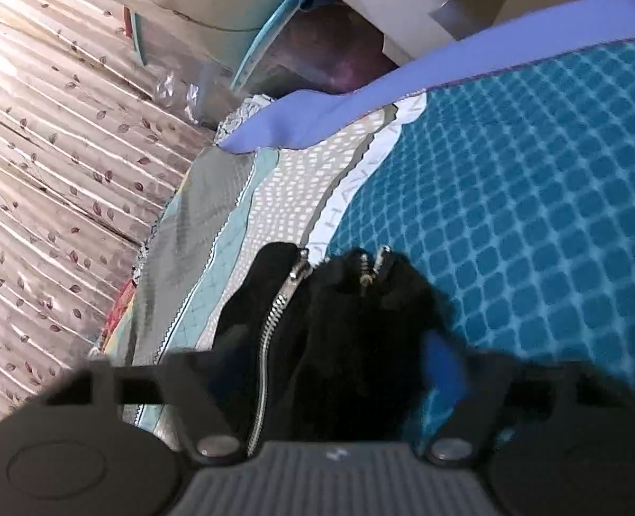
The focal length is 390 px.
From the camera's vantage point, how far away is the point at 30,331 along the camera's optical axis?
1190 millimetres

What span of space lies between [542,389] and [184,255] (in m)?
0.625

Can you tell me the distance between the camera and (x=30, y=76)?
3.267ft

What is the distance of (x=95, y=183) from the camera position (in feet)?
3.826

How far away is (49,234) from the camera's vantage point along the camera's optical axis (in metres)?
1.145

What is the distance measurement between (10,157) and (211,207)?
3.369ft

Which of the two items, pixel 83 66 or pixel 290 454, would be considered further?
pixel 83 66

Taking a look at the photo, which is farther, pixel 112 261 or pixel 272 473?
pixel 112 261

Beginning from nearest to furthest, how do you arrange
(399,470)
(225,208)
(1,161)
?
(399,470)
(225,208)
(1,161)

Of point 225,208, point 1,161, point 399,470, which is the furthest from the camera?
point 1,161

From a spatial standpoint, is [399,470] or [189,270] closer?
[399,470]

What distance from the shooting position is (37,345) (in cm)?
121.0

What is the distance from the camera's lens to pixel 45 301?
1187 mm

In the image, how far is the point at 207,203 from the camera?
24.85 inches

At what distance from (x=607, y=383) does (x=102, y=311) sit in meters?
1.482

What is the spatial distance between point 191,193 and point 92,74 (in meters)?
0.827

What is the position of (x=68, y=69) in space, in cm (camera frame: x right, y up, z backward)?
(-85.8, 62.7, -103.7)

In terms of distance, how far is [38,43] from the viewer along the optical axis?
3.196 ft

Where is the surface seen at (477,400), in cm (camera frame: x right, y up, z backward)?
(3.1, -2.8, -7.0)

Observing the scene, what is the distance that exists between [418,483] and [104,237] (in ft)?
4.562

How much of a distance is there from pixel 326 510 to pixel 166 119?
134.4cm

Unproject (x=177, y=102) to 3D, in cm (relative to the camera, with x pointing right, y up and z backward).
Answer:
(-46.9, 50.9, -118.2)

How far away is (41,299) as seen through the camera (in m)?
1.180
